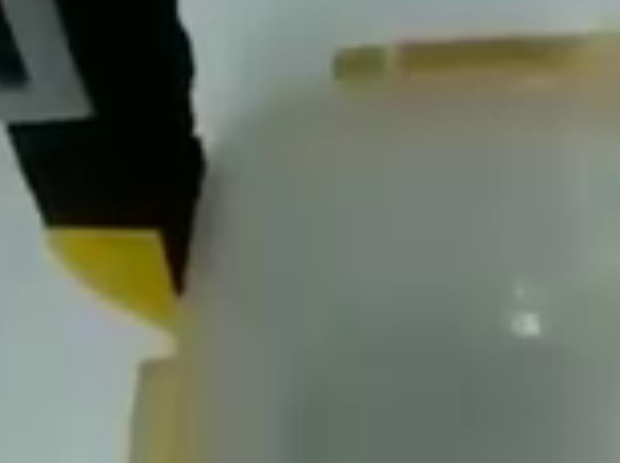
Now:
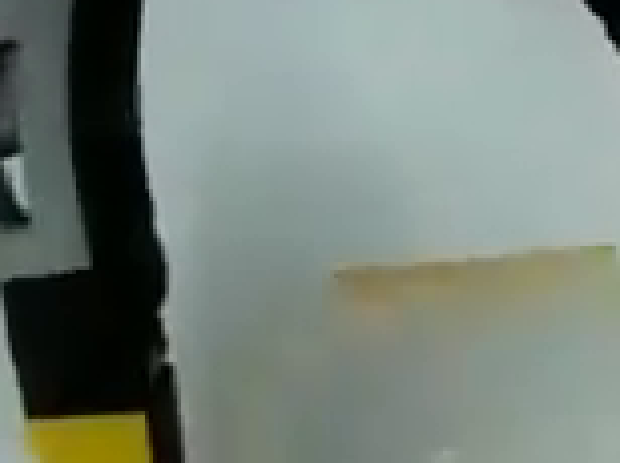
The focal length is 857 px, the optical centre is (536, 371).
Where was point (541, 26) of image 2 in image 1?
out of view
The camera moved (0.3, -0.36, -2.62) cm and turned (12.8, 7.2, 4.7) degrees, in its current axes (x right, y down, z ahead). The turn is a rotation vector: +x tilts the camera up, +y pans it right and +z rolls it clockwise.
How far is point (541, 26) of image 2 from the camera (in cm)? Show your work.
Same point in image 1: out of view, so can't triangulate
Estimated depth: about 37.3 cm
